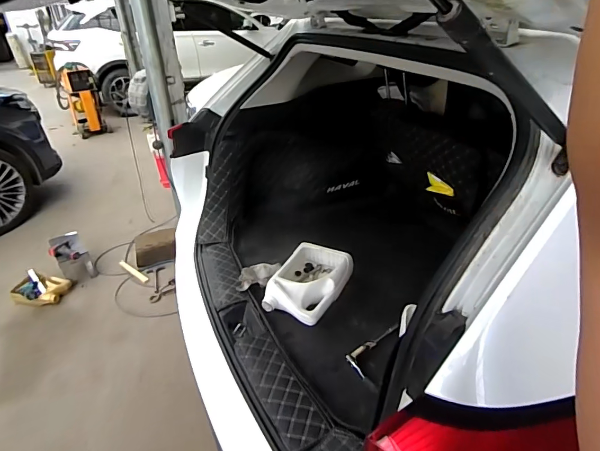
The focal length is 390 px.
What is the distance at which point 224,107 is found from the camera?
144.0cm

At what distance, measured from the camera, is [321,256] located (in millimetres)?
1415

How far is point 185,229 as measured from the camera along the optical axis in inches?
63.37

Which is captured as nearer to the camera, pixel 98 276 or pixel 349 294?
pixel 349 294

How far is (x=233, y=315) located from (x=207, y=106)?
777mm

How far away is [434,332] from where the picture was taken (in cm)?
56.9

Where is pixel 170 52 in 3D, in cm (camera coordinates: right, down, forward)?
(-76.6, -102.8, 229.2)

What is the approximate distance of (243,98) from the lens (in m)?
1.397

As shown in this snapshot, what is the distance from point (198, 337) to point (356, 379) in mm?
533

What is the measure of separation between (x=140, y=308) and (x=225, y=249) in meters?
1.171

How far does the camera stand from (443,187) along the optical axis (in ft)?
4.203

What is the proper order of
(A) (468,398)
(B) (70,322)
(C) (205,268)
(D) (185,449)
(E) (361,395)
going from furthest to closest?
(B) (70,322) → (D) (185,449) → (C) (205,268) → (E) (361,395) → (A) (468,398)

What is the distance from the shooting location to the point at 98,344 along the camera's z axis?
6.684 feet

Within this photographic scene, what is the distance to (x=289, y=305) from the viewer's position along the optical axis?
1174 millimetres

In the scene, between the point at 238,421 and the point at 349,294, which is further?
the point at 349,294

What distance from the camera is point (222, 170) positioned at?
1469 mm

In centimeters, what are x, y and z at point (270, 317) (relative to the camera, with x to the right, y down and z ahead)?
(-9.1, 28.7, 121.9)

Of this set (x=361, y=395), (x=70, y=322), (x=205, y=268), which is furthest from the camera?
(x=70, y=322)

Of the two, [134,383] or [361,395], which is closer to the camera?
[361,395]

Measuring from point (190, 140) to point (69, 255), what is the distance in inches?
58.36

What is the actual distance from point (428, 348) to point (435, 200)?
0.955 m

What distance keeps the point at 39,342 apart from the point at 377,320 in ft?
6.128

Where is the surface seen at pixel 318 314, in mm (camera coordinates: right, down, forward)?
(56, 265, 1167)
